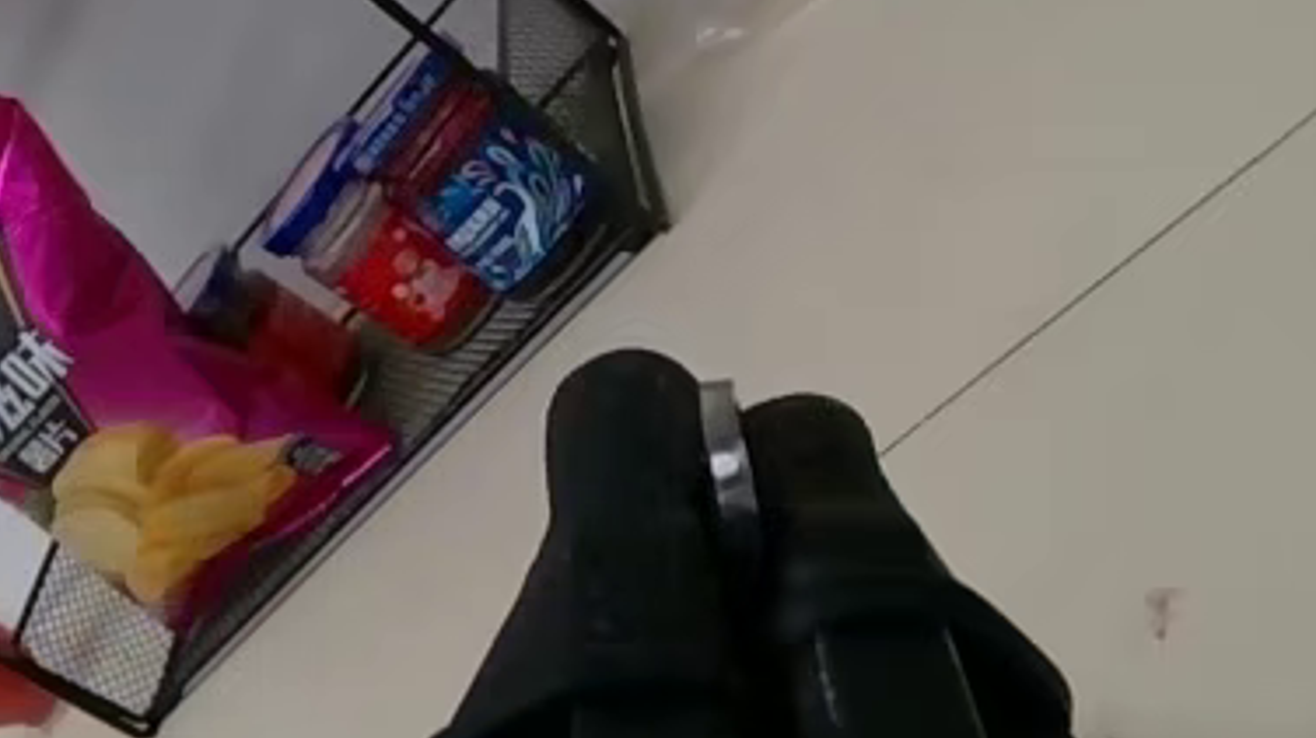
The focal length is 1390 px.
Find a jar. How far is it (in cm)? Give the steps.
Location: (362, 250)
Edge pixels: (297, 171), (442, 347)
Size in pixels = √((442 − 297)² + (347 − 171)²) = 228 px
True size ≈ 8.3 cm
Depth = focal length × true size ÷ size in pixels = 1390 × 8.3 ÷ 228 = 50.6 cm
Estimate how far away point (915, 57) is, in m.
0.380
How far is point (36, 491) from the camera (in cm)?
49.8
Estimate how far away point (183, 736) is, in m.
0.512
